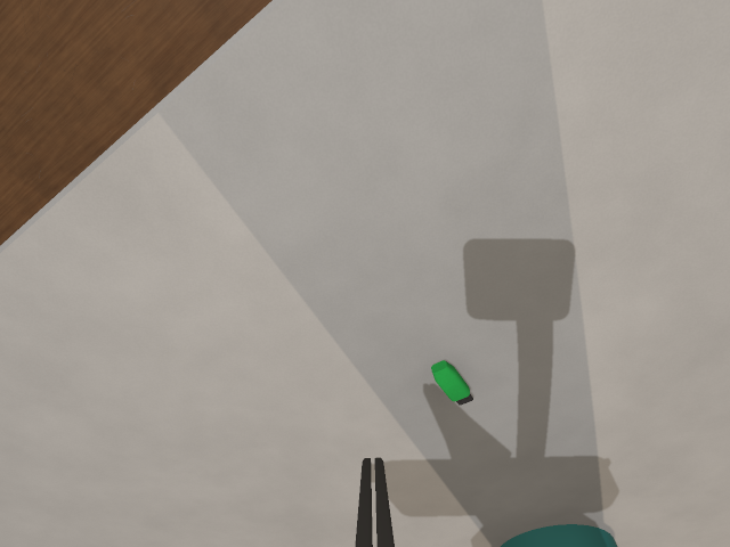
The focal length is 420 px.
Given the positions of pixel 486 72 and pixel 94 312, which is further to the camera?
pixel 94 312

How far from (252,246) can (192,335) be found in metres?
0.058

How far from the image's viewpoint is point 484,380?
0.207m

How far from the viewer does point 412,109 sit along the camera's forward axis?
13.3cm

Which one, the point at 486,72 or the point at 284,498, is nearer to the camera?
the point at 486,72

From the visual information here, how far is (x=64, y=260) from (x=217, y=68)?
101mm

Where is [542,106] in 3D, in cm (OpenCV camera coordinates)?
(5.7, -5.4, 13.3)

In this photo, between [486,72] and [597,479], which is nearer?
[486,72]

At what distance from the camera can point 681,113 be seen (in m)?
0.135

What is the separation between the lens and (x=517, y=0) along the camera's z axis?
0.117m

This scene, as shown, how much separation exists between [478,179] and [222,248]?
10.0 centimetres

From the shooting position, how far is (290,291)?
0.174m

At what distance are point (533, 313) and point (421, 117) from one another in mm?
100

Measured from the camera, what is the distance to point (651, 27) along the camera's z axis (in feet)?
0.398

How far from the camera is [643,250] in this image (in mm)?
165

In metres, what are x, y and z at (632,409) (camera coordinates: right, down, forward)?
(0.143, 0.073, 0.222)

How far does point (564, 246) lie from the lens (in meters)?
0.163
